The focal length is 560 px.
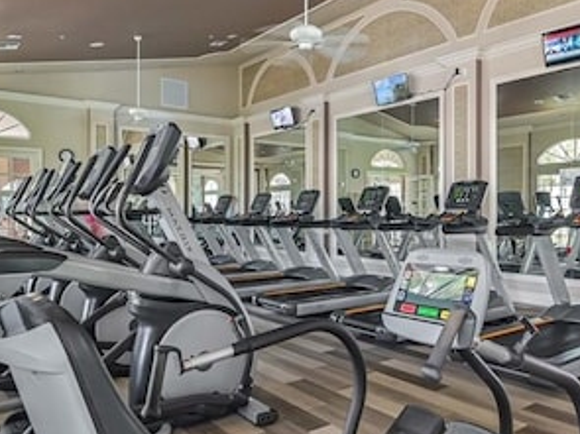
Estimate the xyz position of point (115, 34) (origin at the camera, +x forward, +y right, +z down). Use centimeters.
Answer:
(860, -271, -283)

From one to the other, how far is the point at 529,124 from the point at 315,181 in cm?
382

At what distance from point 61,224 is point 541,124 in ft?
18.0

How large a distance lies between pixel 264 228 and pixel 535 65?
4.03m

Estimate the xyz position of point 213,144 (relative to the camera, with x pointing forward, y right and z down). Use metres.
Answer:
(12.08, -1.67, -1.58)

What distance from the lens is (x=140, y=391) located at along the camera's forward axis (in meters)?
2.81

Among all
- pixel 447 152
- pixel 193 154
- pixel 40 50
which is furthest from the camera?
pixel 193 154

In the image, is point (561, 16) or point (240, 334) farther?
point (561, 16)

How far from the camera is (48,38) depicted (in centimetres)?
836

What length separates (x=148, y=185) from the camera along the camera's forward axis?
290 centimetres

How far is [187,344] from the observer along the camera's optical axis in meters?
3.00

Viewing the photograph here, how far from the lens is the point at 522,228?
4390mm

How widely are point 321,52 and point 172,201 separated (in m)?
6.99

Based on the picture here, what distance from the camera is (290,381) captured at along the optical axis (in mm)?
3732

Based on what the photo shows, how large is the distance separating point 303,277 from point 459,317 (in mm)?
5993

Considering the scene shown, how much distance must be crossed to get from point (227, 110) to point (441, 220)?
7568 mm

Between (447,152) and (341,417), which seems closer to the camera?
(341,417)

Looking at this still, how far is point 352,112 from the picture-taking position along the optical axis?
9028 mm

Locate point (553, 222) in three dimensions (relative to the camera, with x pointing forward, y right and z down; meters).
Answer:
(4.34, 2.04, 0.05)

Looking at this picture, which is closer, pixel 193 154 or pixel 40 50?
pixel 40 50

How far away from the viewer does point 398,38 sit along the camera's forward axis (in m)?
8.16

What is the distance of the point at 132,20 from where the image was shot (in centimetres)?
798

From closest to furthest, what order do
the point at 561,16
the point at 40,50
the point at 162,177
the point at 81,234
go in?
the point at 162,177 → the point at 81,234 → the point at 561,16 → the point at 40,50
